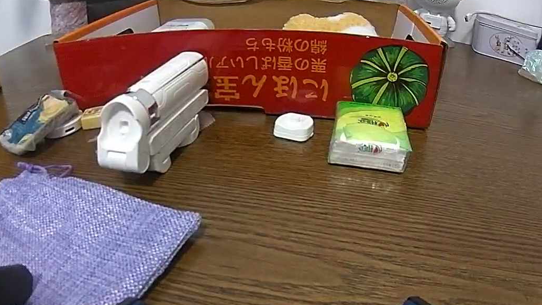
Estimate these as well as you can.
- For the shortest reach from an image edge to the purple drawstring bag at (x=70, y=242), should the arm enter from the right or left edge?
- left
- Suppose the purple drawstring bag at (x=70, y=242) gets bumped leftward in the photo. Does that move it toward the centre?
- no
